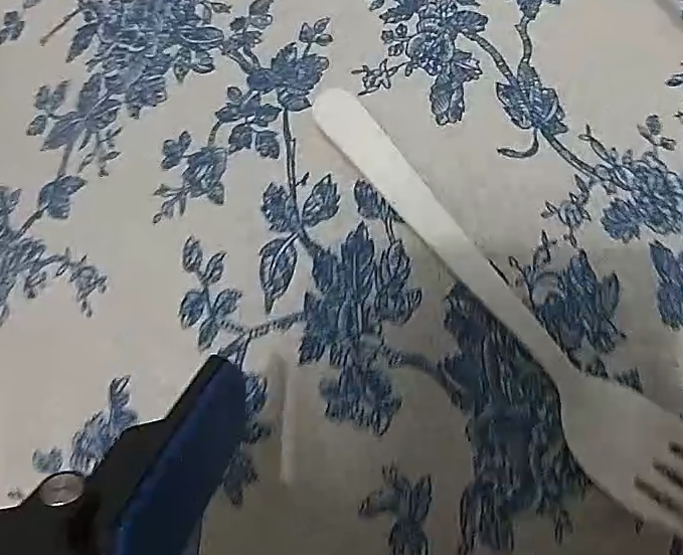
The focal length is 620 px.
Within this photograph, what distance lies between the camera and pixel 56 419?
6.23 inches

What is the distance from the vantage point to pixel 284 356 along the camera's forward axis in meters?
0.15

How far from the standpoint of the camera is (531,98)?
169 millimetres

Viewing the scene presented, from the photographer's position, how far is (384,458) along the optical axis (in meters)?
0.14

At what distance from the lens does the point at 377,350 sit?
0.498ft

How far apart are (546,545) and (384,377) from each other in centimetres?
5.6

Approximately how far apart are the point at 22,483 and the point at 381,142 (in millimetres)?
143

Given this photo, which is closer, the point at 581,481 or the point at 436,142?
the point at 581,481

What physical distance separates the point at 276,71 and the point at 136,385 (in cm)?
10.2

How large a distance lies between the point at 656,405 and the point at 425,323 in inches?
2.39

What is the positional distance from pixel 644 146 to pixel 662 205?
19 mm

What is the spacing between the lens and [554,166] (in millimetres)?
161

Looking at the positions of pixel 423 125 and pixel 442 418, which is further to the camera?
pixel 423 125

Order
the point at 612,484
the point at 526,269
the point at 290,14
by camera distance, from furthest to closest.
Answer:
1. the point at 290,14
2. the point at 526,269
3. the point at 612,484

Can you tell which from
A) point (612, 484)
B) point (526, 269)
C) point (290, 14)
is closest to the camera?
point (612, 484)

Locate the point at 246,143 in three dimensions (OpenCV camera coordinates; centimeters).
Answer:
(-2.8, -3.8, 17.8)

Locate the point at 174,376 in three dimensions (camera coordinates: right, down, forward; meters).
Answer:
(-0.044, 0.026, 0.157)

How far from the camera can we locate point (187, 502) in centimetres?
9.7

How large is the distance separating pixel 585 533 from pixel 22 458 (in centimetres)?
15.0

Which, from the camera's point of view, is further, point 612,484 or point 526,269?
point 526,269

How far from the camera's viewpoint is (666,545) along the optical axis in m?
0.12

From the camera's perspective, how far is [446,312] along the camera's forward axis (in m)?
0.15

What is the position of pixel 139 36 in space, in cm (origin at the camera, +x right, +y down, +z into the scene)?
(-7.5, -8.1, 20.0)
